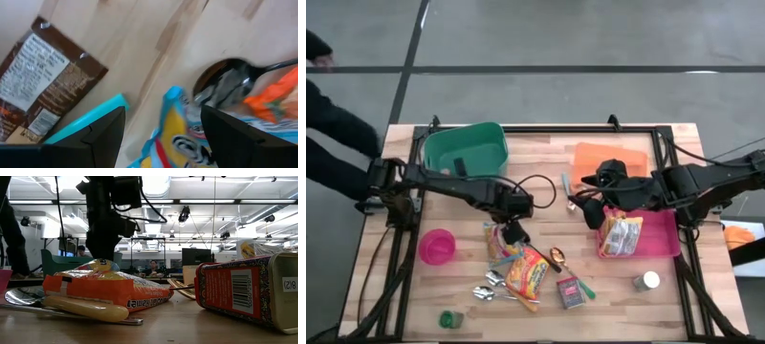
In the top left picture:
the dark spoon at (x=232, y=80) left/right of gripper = right
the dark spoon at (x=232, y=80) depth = 131 mm
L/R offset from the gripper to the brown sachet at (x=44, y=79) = left: 112 mm
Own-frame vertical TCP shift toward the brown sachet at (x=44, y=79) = up
